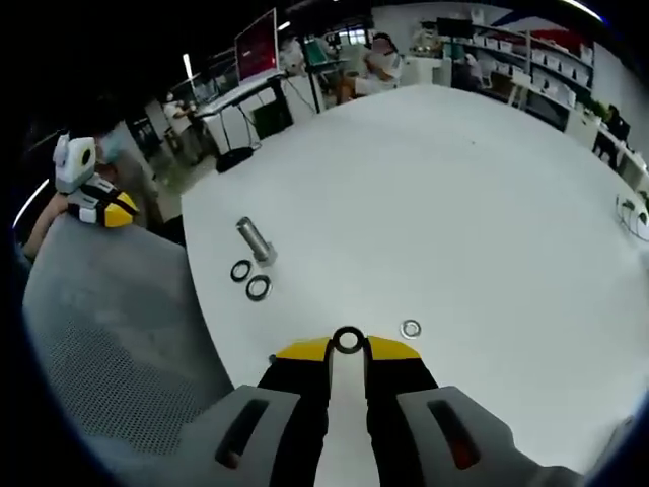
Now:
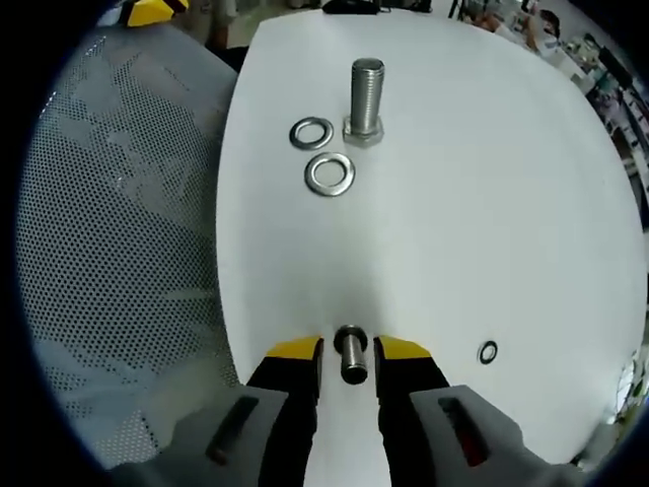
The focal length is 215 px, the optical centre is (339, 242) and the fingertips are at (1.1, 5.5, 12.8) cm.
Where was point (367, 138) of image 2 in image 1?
[268, 259]
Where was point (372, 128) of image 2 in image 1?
[268, 252]
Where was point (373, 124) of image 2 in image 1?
[268, 249]
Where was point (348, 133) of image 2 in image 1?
[258, 261]
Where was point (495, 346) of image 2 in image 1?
[416, 323]
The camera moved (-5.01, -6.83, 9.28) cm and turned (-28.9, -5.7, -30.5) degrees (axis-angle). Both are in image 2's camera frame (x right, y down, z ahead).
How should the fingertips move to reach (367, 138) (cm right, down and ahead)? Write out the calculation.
Same point in image 1: (268, 259)
Lens distortion: too large to triangulate
Depth ~ 14.6 cm
Right of the camera ~ 2.1 cm
Down from the camera ~ -7.8 cm
Offset = (right, down, depth) - fingertips = (2.1, -7.8, 14.6) - (1.1, 5.5, 12.8) = (1.0, -13.3, 1.8) cm
Between the fingers? no
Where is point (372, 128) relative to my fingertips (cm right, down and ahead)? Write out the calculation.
Same point in image 1: (268, 252)
Lens distortion: too large to triangulate
Depth ~ 14.1 cm
Right of the camera ~ 2.5 cm
Down from the camera ~ -8.4 cm
Offset = (right, down, depth) - fingertips = (2.5, -8.4, 14.1) - (1.1, 5.5, 12.8) = (1.4, -13.9, 1.3) cm
Between the fingers? no
